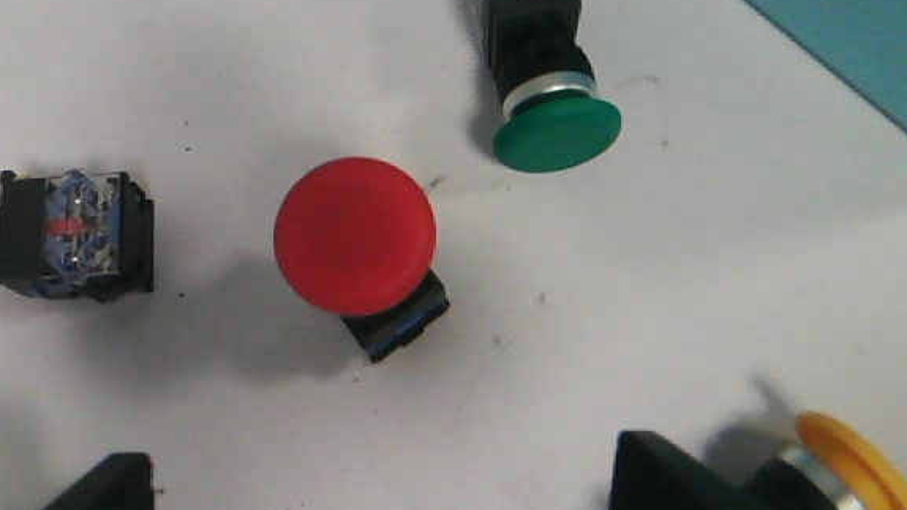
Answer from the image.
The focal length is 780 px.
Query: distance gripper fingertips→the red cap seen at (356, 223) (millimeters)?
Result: Estimated at 74 mm.
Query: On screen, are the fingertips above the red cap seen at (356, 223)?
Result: No.
